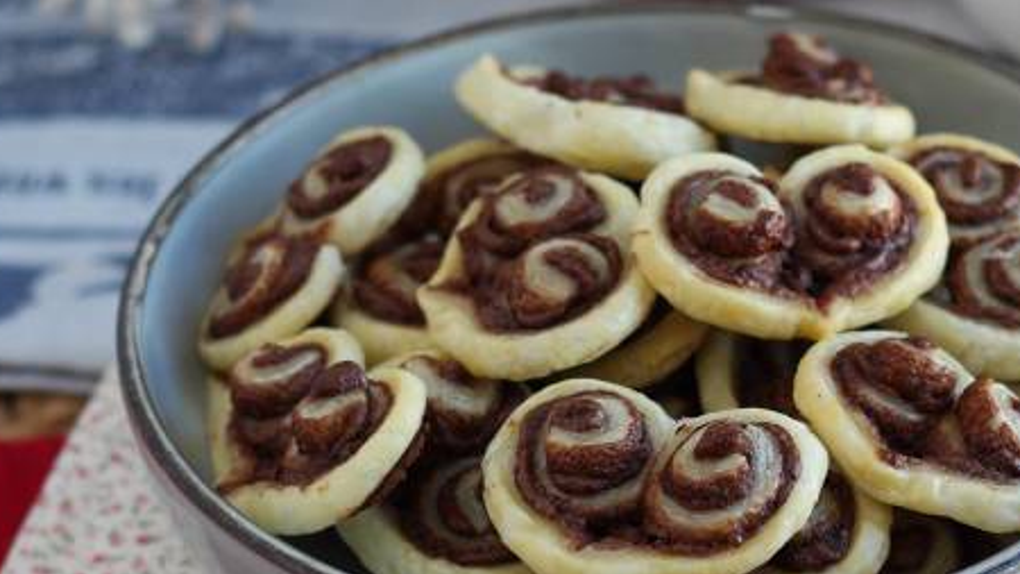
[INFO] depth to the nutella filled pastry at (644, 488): 21in
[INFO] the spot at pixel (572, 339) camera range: 22in
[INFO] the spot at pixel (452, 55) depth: 27in
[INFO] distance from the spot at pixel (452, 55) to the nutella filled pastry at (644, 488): 7in
